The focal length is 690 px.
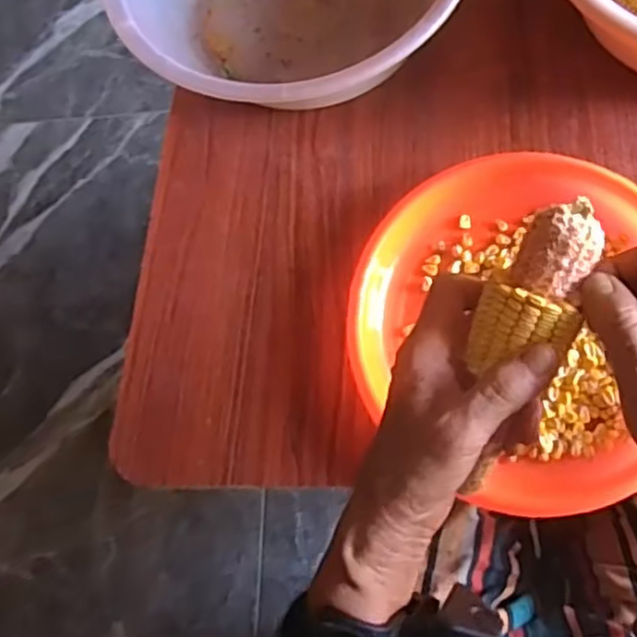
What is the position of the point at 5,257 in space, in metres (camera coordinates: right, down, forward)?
(-0.440, -0.097, 1.052)

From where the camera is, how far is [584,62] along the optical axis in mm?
499

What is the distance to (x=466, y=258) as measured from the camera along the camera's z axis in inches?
19.09

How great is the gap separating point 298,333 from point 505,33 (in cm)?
29.1

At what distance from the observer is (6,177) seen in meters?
1.10

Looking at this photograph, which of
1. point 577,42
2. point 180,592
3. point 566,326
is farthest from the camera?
point 180,592

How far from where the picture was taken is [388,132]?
0.53m

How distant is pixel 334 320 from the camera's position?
0.50 metres

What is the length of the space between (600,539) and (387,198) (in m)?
0.29

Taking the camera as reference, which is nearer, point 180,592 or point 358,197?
point 358,197

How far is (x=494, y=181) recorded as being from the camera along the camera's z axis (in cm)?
48.9

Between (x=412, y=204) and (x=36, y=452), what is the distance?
27.61 inches

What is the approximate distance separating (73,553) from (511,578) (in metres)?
0.62

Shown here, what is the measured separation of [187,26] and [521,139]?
0.30 meters

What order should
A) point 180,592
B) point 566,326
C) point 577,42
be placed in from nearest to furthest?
point 566,326, point 577,42, point 180,592

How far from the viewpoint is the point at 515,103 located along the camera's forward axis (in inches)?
19.98

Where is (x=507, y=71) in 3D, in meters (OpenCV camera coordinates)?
(0.151, -0.197, 0.513)

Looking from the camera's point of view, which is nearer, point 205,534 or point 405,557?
point 405,557

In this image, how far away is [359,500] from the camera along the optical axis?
12.81 inches

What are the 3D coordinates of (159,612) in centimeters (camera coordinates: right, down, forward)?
(-18.2, 34.3, 93.2)

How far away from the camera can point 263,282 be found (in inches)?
20.42

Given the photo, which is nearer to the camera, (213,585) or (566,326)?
(566,326)

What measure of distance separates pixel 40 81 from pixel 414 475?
3.444 ft
